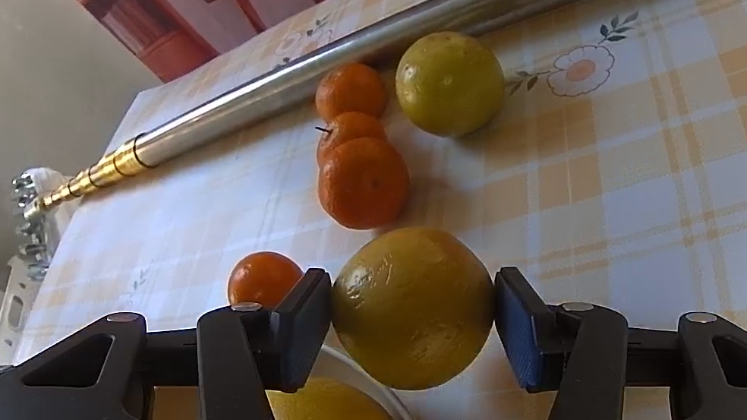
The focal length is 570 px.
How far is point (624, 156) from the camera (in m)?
0.201
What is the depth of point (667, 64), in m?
0.214
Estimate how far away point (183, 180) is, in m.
0.396
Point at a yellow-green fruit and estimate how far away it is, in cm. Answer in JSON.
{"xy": [449, 79], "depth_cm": 23.7}
